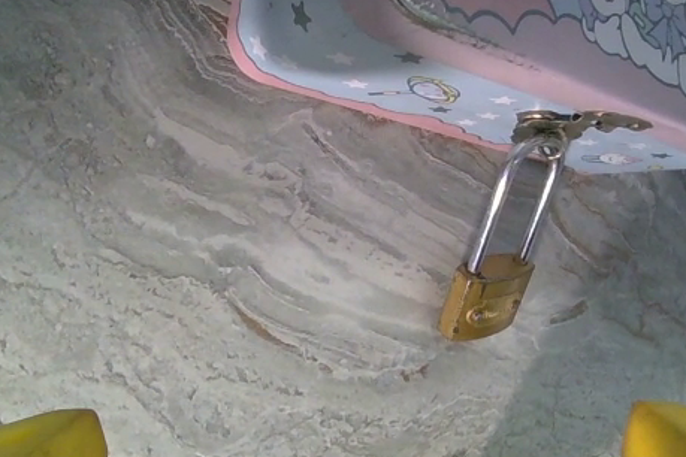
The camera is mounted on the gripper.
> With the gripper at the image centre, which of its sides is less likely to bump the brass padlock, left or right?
left
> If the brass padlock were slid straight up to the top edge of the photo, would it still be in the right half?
yes
